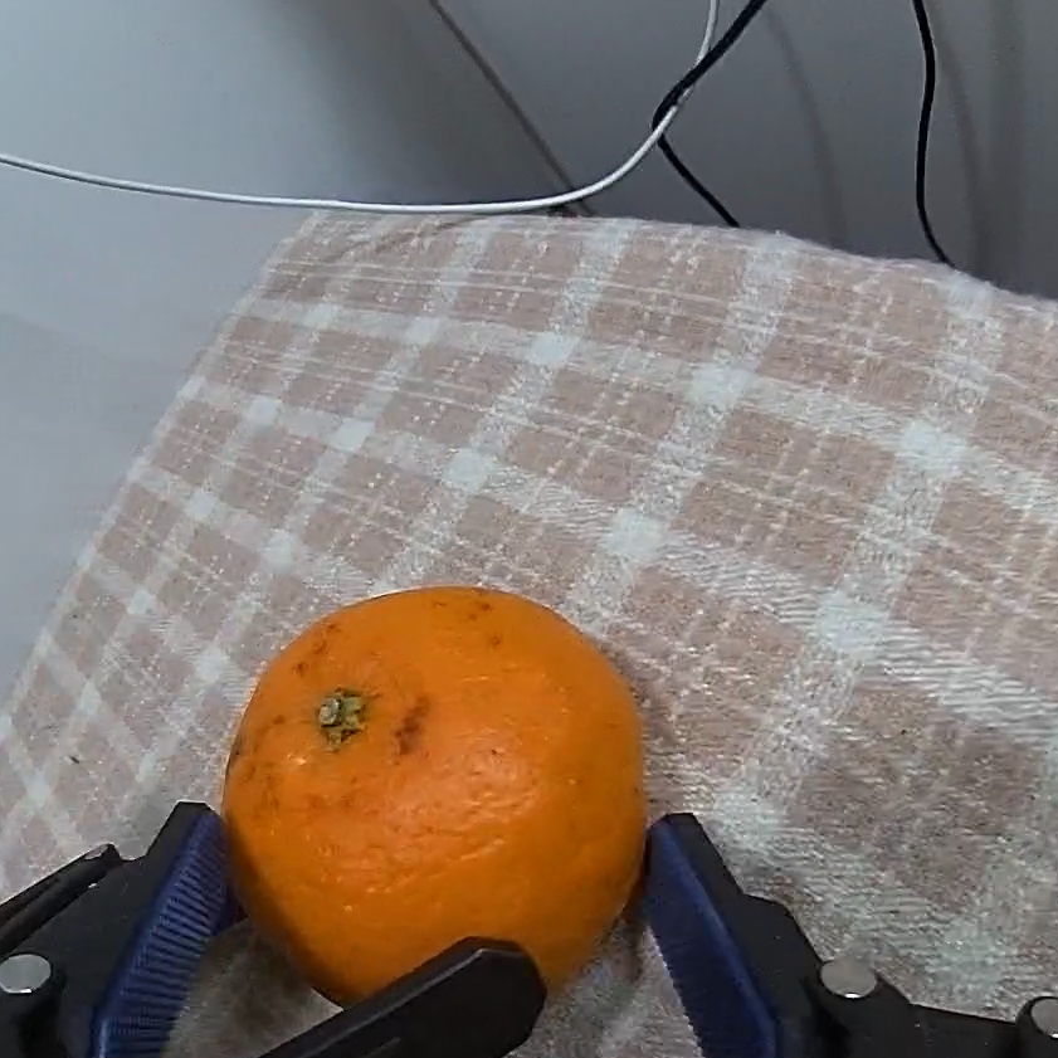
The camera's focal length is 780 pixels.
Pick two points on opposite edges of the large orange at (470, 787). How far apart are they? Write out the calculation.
True size ≈ 6.5 cm
Opposite edges: (223, 809), (642, 773)
Size in the image = √((642 - 223)² + (809 - 773)²) = 421 px
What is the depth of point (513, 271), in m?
0.20
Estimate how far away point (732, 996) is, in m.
0.08
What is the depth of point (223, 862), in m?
0.12
